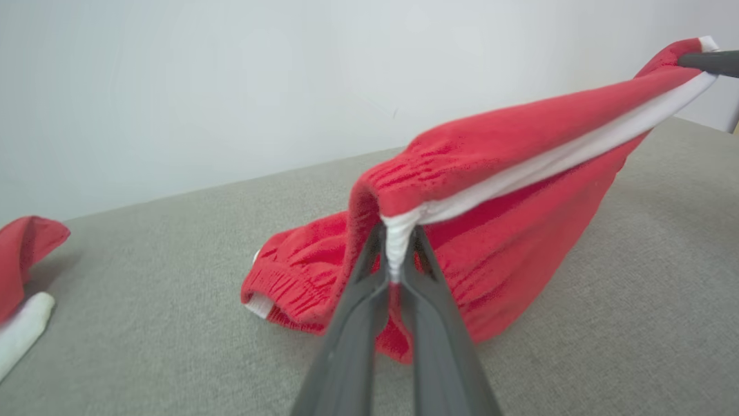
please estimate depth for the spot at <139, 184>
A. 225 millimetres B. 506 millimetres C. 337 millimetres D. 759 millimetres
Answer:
B. 506 millimetres
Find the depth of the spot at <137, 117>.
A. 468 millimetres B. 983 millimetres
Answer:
A. 468 millimetres
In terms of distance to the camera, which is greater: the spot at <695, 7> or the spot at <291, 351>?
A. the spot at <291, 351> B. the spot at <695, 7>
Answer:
B. the spot at <695, 7>
